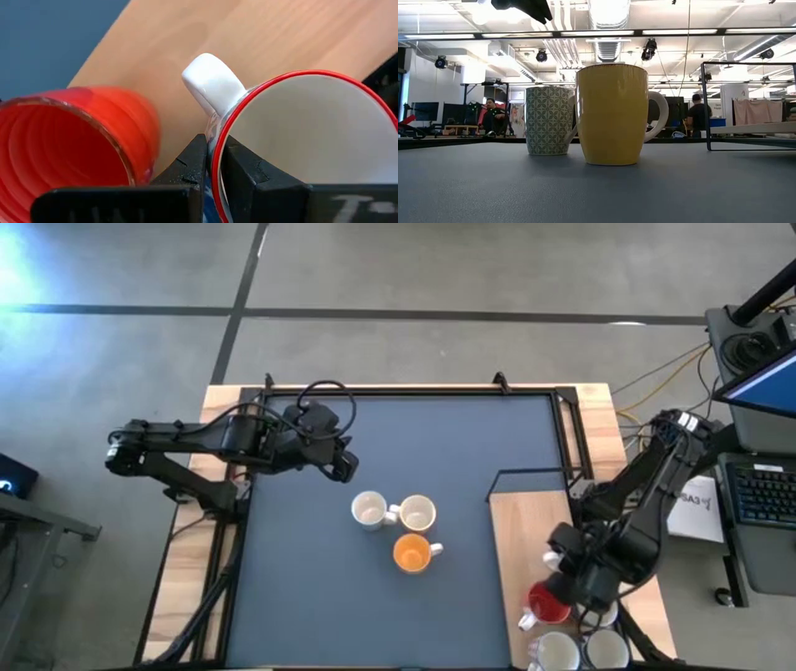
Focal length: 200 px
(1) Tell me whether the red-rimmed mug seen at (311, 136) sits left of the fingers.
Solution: no
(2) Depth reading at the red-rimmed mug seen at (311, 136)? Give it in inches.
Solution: Estimated at 4.7 inches.
